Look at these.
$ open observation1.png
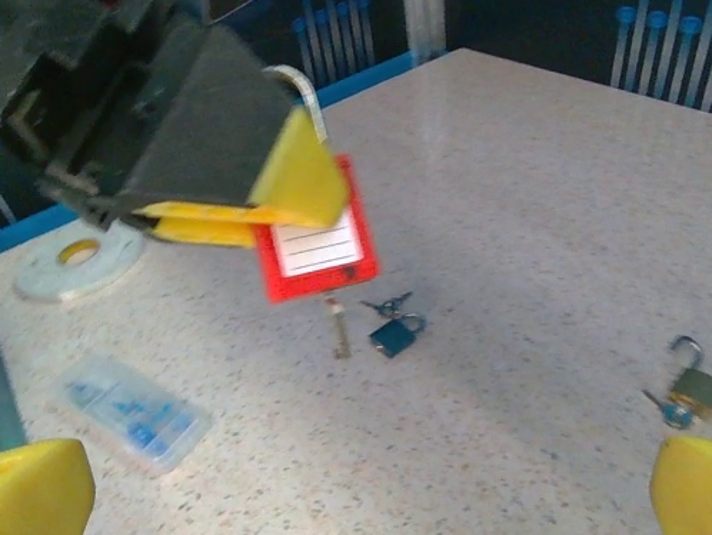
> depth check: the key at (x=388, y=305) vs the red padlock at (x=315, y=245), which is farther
the key
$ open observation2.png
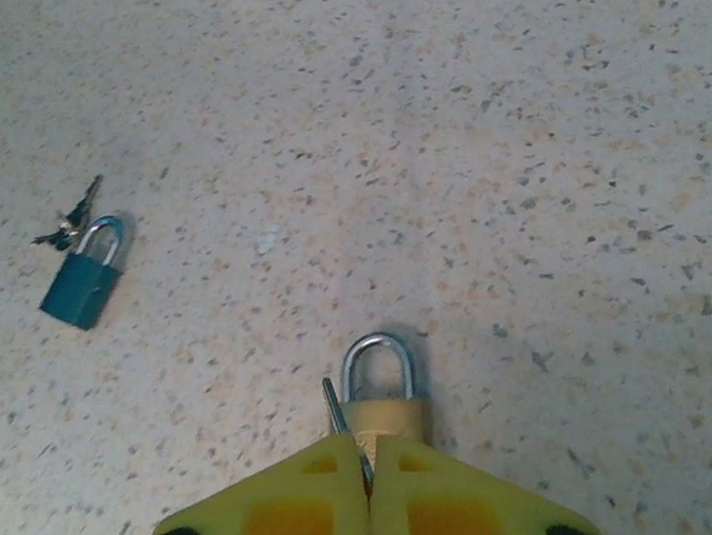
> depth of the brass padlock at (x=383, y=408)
around 0.13 m
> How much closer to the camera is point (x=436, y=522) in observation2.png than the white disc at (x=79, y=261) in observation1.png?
0.47 m
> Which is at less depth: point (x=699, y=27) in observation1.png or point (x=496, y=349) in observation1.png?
point (x=496, y=349) in observation1.png
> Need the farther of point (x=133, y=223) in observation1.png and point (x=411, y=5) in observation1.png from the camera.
point (x=411, y=5) in observation1.png
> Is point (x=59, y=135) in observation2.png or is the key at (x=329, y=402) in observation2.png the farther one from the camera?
point (x=59, y=135) in observation2.png
